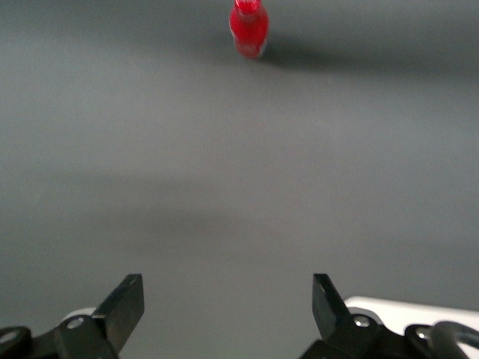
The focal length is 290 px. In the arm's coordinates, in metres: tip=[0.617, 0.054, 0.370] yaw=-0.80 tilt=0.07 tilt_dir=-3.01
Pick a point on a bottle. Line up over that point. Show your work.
Bottle: pixel (248, 18)
Going straight down, the gripper lands at: (247, 171)
Error right in the image ~ 0.010 m
Error up in the image ~ 0.205 m
Image right, in the arm's axes = (cos(yaw), sin(yaw)) = (cos(-0.80), sin(-0.80)) = (0.697, -0.717)
Image up, in the arm's axes = (-sin(yaw), cos(yaw)) = (0.717, 0.697)
Move = error right * image right + error up * image up = 0.010 * (0.697, -0.717) + 0.205 * (0.717, 0.697) = (0.154, 0.136) m
Target = tip + move = (0.617, 0.054) + (0.154, 0.136) = (0.771, 0.190) m
Distance to move = sqrt(0.154**2 + 0.136**2) = 0.205 m
Lined up already (within 0.02 m)? 0.205 >= 0.02, so no
